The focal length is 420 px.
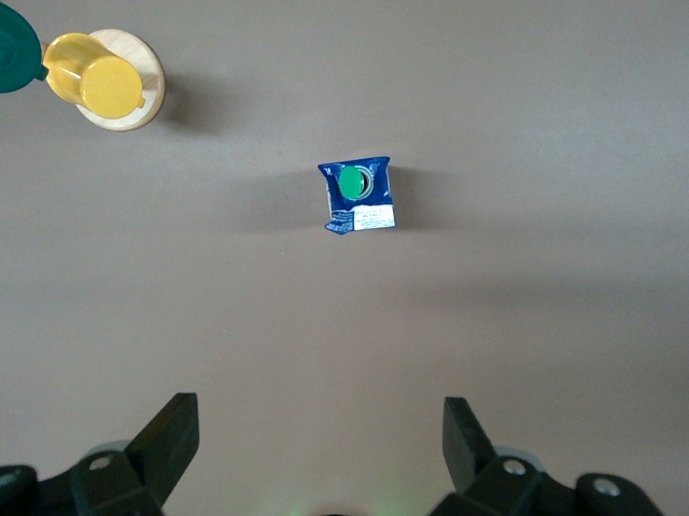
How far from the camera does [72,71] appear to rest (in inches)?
16.28

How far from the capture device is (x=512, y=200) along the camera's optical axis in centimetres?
58.5

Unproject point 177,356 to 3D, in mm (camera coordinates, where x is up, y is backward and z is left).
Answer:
(-147, -649, 267)

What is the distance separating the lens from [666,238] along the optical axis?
587 millimetres

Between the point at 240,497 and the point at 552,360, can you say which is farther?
the point at 240,497

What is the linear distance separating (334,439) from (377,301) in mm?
239

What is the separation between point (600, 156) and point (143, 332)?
28.13 inches

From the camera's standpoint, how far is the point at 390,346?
634 millimetres

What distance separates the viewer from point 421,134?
1.876ft

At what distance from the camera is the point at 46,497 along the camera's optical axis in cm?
10.0

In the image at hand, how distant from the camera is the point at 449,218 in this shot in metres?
0.592

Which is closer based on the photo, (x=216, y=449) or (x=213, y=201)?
(x=213, y=201)

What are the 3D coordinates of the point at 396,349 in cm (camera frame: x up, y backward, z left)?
(-13.3, -63.4, -7.4)

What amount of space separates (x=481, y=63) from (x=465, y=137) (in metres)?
0.096

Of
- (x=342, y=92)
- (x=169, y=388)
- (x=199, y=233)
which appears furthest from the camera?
(x=169, y=388)

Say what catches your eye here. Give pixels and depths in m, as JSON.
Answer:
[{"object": "milk", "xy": [360, 196], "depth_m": 0.391}]

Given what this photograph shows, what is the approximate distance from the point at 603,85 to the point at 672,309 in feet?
1.110

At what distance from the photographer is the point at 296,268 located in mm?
615
